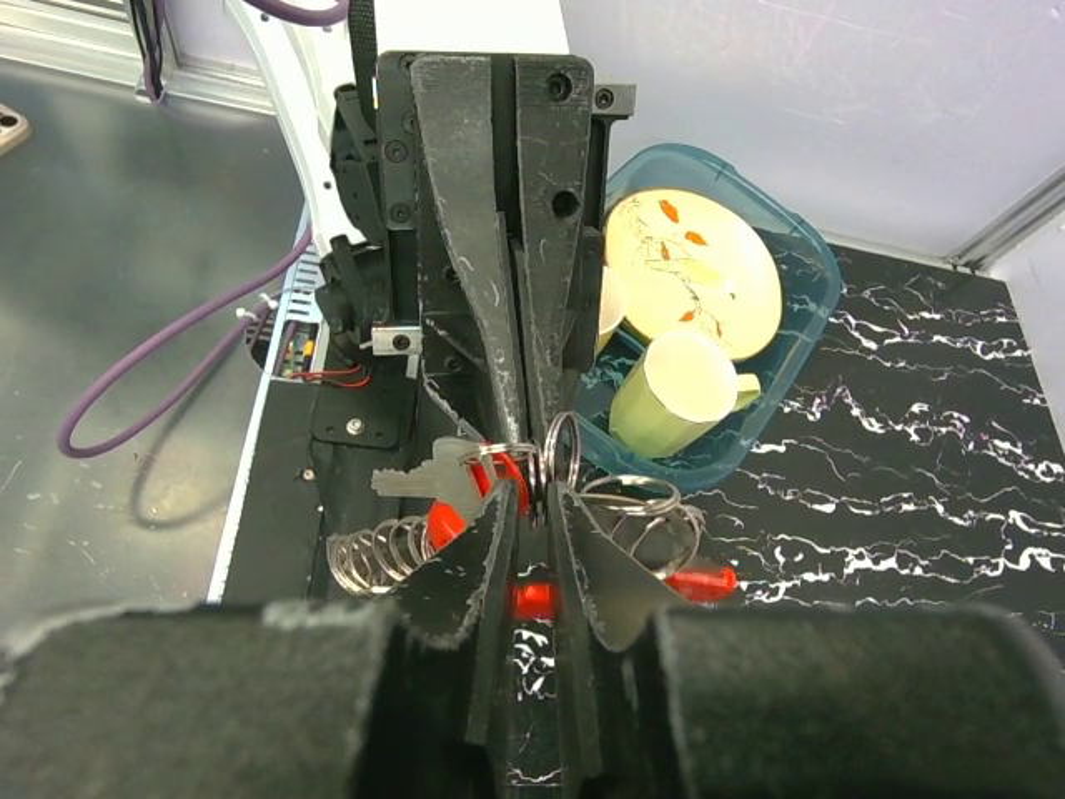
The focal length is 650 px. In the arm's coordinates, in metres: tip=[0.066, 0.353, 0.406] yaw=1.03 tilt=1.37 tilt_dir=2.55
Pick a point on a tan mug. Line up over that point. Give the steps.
Tan mug: at (683, 387)
Where the gripper would land: (530, 492)
Error right in the picture ~ 0.184 m
Error up in the picture ~ 0.201 m
Picture right, in the arm's axes = (cos(yaw), sin(yaw)) = (cos(1.03), sin(1.03)) = (0.515, 0.857)
Picture up, in the arm's axes = (-sin(yaw), cos(yaw)) = (-0.857, 0.515)
Move = error right * picture right + error up * picture up = 0.184 * (0.515, 0.857) + 0.201 * (-0.857, 0.515) = (-0.077, 0.261) m
Goal = tip + move = (0.066, 0.353) + (-0.077, 0.261) = (-0.011, 0.614) m
Length of the move = sqrt((-0.077)**2 + 0.261**2) = 0.272 m
Lined up already (within 0.02 m)? 0.272 >= 0.02, so no
